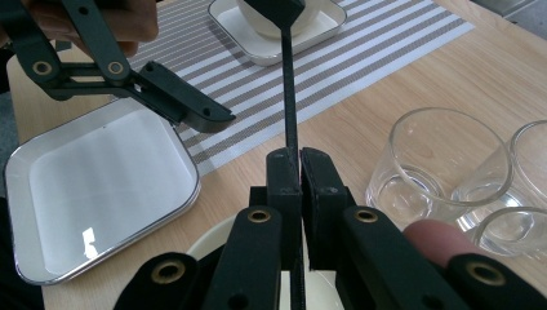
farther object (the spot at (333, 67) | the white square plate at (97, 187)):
the spot at (333, 67)
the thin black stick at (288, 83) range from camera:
13 centimeters
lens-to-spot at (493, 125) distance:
29 centimeters
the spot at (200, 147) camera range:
29 centimeters
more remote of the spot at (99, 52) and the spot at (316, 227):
the spot at (99, 52)
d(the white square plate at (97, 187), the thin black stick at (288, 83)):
23 centimeters
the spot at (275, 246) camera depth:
6 centimeters
